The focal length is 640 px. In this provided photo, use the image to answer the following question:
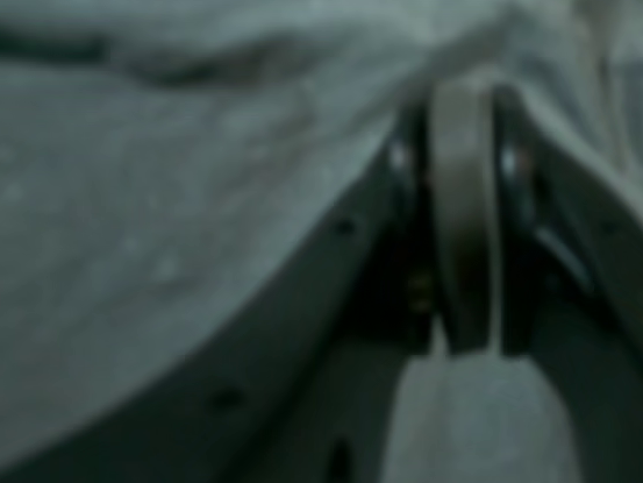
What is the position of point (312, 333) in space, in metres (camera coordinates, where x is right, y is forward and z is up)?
(0.000, 0.069, -0.009)

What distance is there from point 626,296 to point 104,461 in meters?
0.051

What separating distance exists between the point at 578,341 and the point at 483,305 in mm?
21

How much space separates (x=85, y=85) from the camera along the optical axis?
0.177 m

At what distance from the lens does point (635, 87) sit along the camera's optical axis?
0.154 meters

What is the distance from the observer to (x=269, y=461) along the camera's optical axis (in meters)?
0.058

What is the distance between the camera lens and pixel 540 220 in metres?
0.083

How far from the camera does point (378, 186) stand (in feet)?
0.303

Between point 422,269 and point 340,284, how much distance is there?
0.025 m

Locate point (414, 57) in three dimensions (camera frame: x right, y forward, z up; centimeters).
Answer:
(2.3, 16.0, 4.7)

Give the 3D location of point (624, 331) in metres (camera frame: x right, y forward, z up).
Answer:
(0.031, 0.062, -0.010)

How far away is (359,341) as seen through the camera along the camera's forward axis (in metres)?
0.078

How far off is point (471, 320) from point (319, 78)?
9.1 centimetres

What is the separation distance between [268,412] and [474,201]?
0.148 ft

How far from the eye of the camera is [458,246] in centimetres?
9.2

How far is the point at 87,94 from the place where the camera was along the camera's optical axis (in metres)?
0.177

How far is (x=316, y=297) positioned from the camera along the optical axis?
74mm
